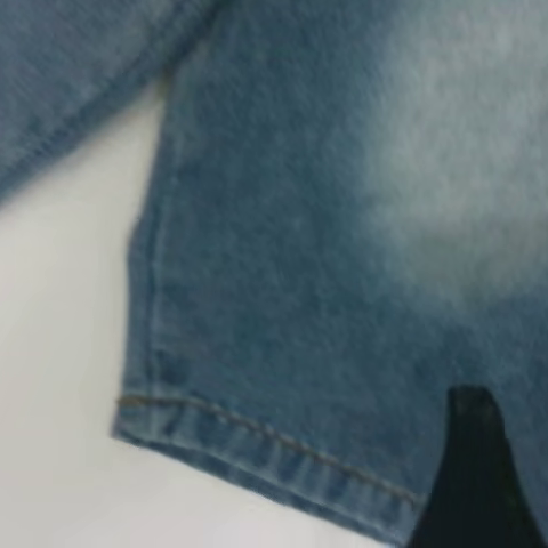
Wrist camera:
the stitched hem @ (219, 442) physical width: 23mm
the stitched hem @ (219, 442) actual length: 114mm
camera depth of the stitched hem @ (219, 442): 253mm
